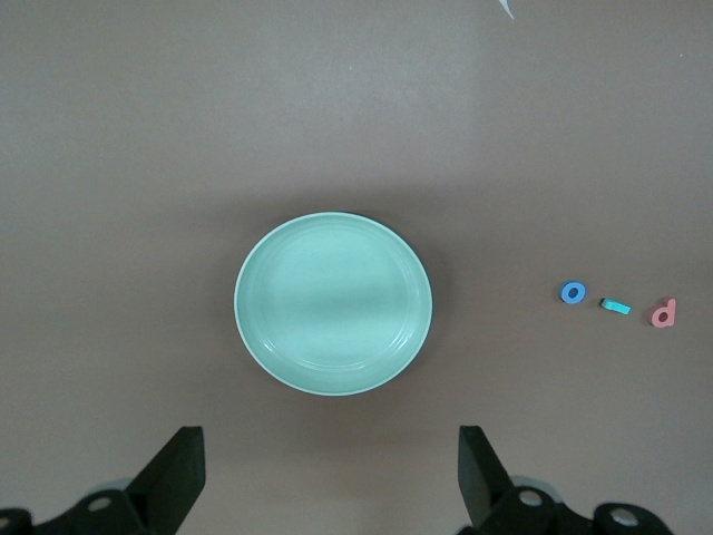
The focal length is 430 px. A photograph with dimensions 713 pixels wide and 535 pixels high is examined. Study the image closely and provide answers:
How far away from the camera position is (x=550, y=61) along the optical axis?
15.52 inches

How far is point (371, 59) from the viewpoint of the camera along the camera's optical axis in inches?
15.44

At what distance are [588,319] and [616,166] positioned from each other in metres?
0.163

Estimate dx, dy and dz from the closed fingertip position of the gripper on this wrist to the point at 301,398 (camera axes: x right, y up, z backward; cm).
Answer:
(-5.7, -8.2, -32.9)

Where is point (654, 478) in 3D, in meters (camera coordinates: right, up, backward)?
(0.368, -0.258, -0.534)

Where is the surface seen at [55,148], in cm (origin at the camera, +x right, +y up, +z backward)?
(-29.3, 11.9, -41.1)

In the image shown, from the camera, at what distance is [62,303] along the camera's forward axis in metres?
0.456

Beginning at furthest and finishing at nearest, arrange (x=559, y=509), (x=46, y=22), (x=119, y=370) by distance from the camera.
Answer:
(x=119, y=370), (x=46, y=22), (x=559, y=509)

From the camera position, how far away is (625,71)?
39.7cm

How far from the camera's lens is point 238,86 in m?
0.397

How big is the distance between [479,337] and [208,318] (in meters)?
0.295

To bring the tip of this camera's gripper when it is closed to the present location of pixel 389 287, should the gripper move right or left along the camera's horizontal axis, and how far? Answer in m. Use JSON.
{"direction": "right", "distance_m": 0.041}

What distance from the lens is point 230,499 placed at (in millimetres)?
535

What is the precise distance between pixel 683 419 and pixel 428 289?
36.4 cm

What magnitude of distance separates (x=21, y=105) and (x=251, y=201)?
0.741 ft

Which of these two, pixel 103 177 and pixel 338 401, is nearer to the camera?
pixel 103 177

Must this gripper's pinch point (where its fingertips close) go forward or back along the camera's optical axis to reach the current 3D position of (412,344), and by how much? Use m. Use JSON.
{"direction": "forward", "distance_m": 0.290}

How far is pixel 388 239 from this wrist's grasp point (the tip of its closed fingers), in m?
0.280

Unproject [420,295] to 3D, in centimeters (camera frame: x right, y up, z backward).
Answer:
(6.2, -2.4, -44.2)

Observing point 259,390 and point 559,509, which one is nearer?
point 559,509

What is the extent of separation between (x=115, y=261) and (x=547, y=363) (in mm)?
480

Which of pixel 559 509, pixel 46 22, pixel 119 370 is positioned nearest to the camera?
pixel 559 509

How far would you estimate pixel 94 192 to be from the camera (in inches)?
16.66

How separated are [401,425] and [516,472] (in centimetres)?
16.0

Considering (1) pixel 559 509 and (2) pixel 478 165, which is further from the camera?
(2) pixel 478 165

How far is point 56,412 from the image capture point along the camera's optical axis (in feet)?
1.623

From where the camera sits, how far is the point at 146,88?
39.6cm
